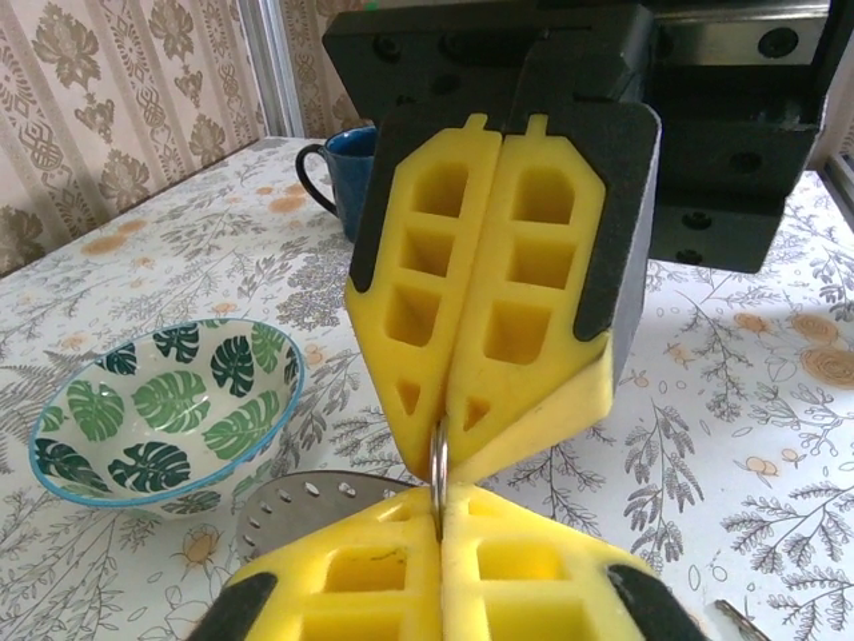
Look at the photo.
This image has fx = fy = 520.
**If you cut the photo in half but wanted to keep the leaf-patterned bowl at (164, 428), which half would you keep, left or right?**
left

**With sorted(objs, key=lambda o: -o.x), would the leaf-patterned bowl at (164, 428) appear before or after a detection at the image's centre column?**
after

